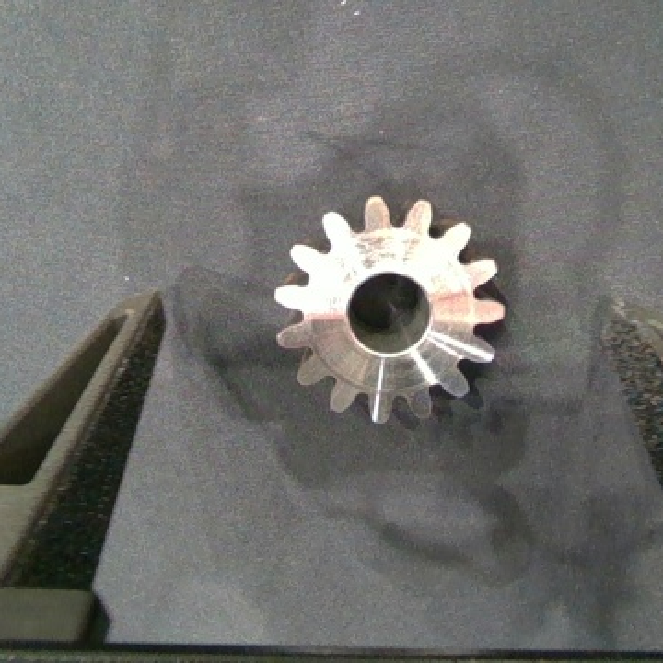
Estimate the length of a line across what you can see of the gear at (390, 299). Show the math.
Physical size ≈ 3.8 cm
Endpoints: (365, 392), (417, 204)
Size in pixels = √((417 - 365)² + (392 - 204)²) = 195 px
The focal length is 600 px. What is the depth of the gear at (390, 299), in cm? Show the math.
Depth = focal length × physical size / size in pixels = 600 × 3.8 / 195 = 11.7 cm
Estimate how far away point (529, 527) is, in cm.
14.8
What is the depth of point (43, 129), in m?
0.13
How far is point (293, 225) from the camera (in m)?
0.13
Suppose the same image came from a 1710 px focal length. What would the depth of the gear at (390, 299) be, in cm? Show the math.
Depth = focal length × physical size / size in pixels = 1710 × 3.8 / 195 = 33.3 cm
